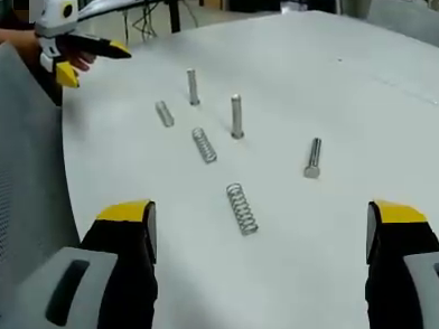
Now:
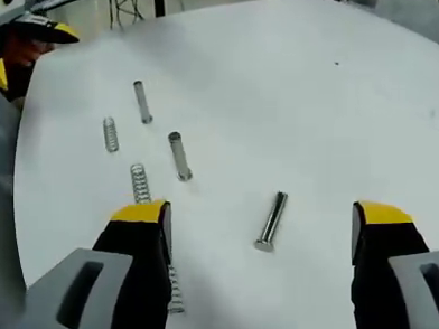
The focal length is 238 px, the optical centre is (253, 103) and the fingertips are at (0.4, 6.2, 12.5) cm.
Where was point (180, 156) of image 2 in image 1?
[238, 117]
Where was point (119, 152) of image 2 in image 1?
[174, 126]
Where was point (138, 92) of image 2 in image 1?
[190, 79]
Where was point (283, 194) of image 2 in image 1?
[318, 139]
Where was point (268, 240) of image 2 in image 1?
[315, 165]
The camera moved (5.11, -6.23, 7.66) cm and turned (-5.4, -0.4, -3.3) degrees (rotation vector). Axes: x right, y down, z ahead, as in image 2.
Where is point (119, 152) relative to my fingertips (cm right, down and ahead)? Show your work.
Same point in image 1: (174, 126)
Lens distortion: too large to triangulate
Estimated depth: about 24.4 cm
Right of the camera: about -15.8 cm
Down from the camera: about 5.9 cm
Offset = (right, down, depth) - fingertips = (-15.8, 5.9, 24.4) - (0.4, 6.2, 12.5) = (-16.2, -0.3, 11.9) cm
If I closed now, would that point be between the fingertips? no
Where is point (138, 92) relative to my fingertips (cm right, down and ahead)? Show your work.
Same point in image 1: (190, 79)
Lens distortion: too large to triangulate
Estimated depth: about 25.8 cm
Right of the camera: about -13.6 cm
Down from the camera: about -1.3 cm
Offset = (right, down, depth) - fingertips = (-13.6, -1.3, 25.8) - (0.4, 6.2, 12.5) = (-14.0, -7.5, 13.3) cm
If I closed now, would that point be between the fingertips? no
